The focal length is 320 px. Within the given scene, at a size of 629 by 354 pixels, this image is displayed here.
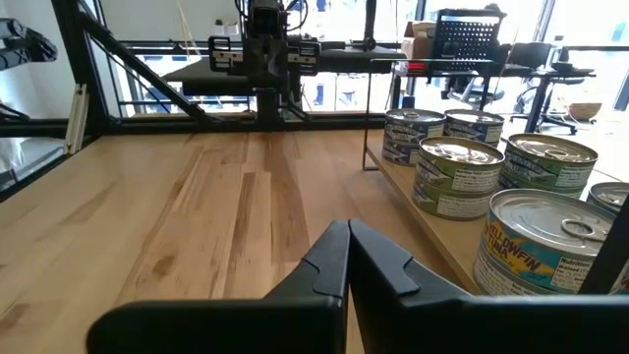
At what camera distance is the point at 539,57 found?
230.6 cm

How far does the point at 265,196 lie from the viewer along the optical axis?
448mm

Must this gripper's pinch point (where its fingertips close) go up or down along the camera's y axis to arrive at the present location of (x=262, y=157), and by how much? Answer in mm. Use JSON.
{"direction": "up", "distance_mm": 52}

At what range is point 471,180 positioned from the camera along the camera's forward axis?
313mm

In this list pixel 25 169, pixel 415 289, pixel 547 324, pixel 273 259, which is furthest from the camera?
pixel 25 169

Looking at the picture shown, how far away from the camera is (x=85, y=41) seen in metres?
0.601

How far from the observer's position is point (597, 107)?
298.1cm

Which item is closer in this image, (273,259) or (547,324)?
(547,324)

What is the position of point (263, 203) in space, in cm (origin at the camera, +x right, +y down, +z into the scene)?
(-7.7, 3.6, 43.2)

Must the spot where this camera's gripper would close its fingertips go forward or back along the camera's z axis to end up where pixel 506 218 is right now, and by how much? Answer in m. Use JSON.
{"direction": "forward", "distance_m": 0.111}

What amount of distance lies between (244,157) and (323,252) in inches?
20.20

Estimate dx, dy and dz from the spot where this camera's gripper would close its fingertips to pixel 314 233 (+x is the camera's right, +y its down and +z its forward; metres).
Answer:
(-0.017, 0.048, 0.264)

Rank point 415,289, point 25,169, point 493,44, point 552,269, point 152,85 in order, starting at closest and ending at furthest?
point 415,289 < point 552,269 < point 25,169 < point 152,85 < point 493,44

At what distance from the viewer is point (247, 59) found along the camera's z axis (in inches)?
19.93

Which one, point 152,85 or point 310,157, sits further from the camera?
point 152,85

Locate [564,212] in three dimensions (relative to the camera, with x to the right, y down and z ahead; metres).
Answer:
(0.175, 0.026, 0.227)

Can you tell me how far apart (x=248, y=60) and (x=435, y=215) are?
0.369 metres

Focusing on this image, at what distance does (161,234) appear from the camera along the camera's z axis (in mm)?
364

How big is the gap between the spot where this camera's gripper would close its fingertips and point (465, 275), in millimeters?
197

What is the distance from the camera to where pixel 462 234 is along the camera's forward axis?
12.19 inches

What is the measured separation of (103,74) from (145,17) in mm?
2202

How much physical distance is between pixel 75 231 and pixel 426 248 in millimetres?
402

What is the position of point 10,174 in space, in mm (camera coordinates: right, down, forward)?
(-466, -3, 474)

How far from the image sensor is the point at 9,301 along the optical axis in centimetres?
27.6

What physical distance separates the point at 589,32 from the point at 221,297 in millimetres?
3683

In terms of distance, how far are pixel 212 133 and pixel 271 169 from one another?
23.9 centimetres
